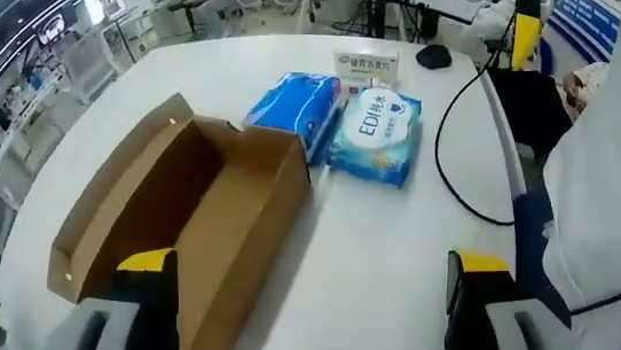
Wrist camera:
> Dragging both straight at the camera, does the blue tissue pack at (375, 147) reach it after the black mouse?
no
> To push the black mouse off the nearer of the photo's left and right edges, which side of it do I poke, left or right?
left
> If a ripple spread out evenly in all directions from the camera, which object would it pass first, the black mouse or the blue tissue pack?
the blue tissue pack
